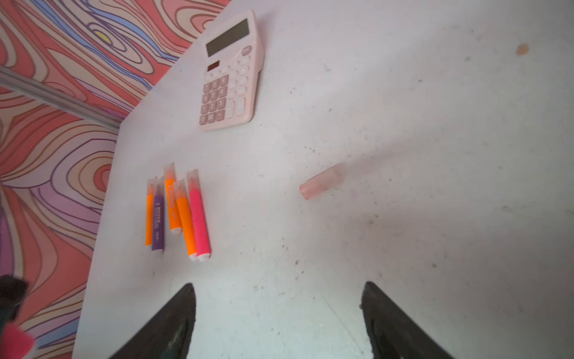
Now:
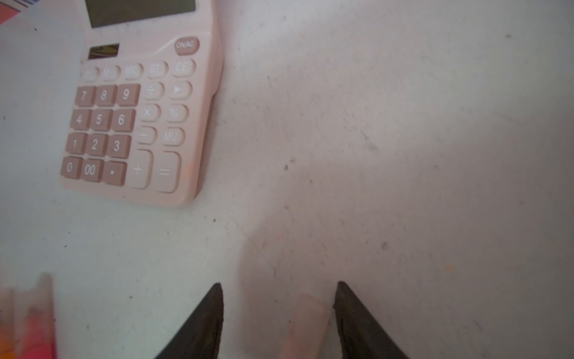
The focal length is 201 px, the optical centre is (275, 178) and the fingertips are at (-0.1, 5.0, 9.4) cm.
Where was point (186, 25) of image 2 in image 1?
[246, 41]
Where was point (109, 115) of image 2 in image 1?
[217, 91]
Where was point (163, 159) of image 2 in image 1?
[238, 101]
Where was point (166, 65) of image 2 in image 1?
[238, 62]
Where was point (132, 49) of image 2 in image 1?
[224, 60]
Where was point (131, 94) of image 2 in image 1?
[225, 79]
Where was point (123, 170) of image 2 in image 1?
[223, 113]
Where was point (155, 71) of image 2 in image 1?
[234, 66]
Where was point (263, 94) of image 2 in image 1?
[281, 64]
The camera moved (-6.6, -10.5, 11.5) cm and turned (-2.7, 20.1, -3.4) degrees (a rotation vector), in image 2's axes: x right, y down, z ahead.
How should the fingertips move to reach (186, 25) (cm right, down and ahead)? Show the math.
Match in image 1: (246, 41)
Lens distortion: small, but non-square pixels can throw off triangulation
Estimated depth ≈ 12.7 cm
Right of the camera ≈ -5.6 cm
Down from the camera ≈ -9.1 cm
From the fingertips = (right, down, depth) - fingertips = (-5.6, -9.1, 12.7) - (-0.1, 5.0, 9.4) = (-5.5, -14.1, 3.3) cm
Between the fingers? no
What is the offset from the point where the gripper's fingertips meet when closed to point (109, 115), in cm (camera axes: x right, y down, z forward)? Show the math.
Match in image 1: (217, 91)
Lens distortion: small, but non-square pixels can throw off triangulation
Estimated depth ≈ 14.1 cm
Right of the camera ≈ -11.6 cm
Down from the camera ≈ -4.2 cm
From the fingertips = (right, down, depth) - fingertips = (-11.6, -4.2, 14.1) - (-0.1, 5.0, 9.4) = (-11.5, -9.2, 4.7) cm
Between the fingers? no
